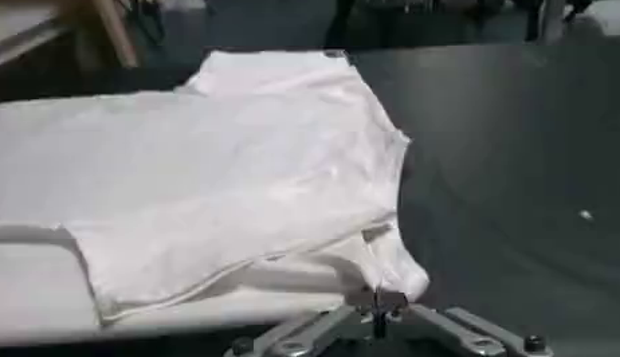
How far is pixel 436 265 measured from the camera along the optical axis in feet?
0.846

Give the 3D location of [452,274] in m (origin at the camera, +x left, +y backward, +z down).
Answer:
(-0.085, -0.250, 0.057)

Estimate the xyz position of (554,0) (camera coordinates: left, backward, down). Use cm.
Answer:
(-83.5, -142.2, -60.7)

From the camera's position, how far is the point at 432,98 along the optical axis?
1.461 feet

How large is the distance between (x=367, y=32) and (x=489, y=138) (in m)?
1.246

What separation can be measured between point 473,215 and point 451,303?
79 mm

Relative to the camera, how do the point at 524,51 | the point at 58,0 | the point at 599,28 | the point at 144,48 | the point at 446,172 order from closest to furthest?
the point at 446,172 < the point at 524,51 < the point at 58,0 < the point at 599,28 < the point at 144,48

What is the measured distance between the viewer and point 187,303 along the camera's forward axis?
0.230 m

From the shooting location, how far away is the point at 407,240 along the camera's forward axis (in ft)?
0.919

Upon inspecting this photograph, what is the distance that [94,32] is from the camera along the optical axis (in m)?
1.249

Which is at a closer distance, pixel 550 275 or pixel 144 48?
pixel 550 275

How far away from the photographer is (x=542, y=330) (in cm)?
20.9

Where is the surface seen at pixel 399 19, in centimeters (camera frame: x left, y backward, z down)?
(-30.3, -146.7, -53.6)

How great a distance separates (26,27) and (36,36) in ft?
0.136

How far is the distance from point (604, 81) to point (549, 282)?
0.299 m

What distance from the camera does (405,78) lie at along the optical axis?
1.618ft

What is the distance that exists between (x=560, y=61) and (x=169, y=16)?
435.9cm

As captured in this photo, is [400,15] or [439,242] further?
[400,15]

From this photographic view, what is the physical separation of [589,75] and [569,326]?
1.111 feet

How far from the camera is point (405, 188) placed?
326 mm

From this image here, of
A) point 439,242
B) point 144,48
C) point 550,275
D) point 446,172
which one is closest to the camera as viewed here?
point 550,275

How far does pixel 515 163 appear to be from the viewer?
1.085 feet

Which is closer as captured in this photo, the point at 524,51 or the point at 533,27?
the point at 524,51
